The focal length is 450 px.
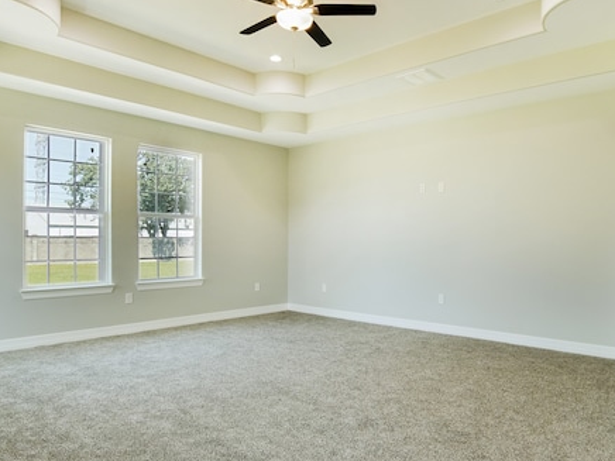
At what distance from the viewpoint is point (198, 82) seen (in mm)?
5045

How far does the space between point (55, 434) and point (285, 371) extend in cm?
168

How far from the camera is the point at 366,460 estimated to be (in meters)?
2.29

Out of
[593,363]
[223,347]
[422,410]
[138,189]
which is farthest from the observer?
[138,189]

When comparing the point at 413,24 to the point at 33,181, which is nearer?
the point at 413,24

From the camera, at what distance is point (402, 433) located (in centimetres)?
258

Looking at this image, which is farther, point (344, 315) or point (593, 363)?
point (344, 315)

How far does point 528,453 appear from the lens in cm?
228

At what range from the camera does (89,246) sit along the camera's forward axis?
5469 mm

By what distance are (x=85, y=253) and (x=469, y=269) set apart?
4.39 m

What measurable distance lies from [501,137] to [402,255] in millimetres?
1905

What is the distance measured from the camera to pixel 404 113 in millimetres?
5261

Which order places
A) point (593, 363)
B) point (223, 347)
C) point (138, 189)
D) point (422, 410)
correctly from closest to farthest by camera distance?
point (422, 410) < point (593, 363) < point (223, 347) < point (138, 189)

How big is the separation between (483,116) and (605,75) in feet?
4.62

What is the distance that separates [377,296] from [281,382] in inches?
108

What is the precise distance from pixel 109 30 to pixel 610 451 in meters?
4.97

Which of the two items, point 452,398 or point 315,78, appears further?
point 315,78

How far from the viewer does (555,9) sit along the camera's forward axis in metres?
3.09

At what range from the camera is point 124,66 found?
185 inches

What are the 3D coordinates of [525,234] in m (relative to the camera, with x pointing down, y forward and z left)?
(0.05, 4.65, -2.37)

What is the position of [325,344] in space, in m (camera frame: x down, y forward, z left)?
(1.22, 4.82, -0.20)

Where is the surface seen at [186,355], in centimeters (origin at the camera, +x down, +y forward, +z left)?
(120, 448, 113)

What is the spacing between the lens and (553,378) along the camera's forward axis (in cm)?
347
